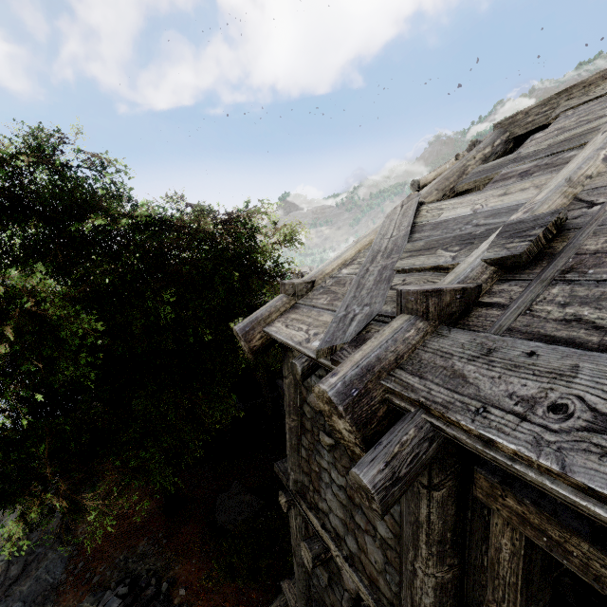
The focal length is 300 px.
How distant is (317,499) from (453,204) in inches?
177

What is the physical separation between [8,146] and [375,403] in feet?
24.2

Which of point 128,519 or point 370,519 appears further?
point 128,519

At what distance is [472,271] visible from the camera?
222cm

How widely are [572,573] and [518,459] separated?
143 inches

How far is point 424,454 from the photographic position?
146cm

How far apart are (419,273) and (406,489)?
1862 mm

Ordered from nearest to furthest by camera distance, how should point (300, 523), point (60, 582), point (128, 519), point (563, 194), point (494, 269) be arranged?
1. point (494, 269)
2. point (563, 194)
3. point (300, 523)
4. point (60, 582)
5. point (128, 519)

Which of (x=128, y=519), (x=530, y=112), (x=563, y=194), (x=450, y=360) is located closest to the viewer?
(x=450, y=360)

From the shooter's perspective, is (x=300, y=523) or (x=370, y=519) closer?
(x=370, y=519)

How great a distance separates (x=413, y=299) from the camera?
2.06 m

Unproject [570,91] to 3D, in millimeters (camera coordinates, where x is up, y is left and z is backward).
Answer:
(3424, -4313, -4902)

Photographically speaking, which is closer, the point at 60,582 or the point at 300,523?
the point at 300,523

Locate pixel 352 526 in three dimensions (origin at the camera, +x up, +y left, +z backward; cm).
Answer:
(-261, -57, -354)

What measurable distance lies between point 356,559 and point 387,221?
4271mm

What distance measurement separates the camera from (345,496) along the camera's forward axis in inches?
143

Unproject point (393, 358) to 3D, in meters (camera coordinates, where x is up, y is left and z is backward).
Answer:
(-0.34, -0.56, -1.91)

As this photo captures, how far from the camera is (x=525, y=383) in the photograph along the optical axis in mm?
1332

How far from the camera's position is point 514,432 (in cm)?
119

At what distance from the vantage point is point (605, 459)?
970 mm

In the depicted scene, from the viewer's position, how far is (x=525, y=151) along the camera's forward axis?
13.7 feet

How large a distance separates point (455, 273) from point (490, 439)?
137 centimetres

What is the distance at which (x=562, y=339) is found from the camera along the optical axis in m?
1.48
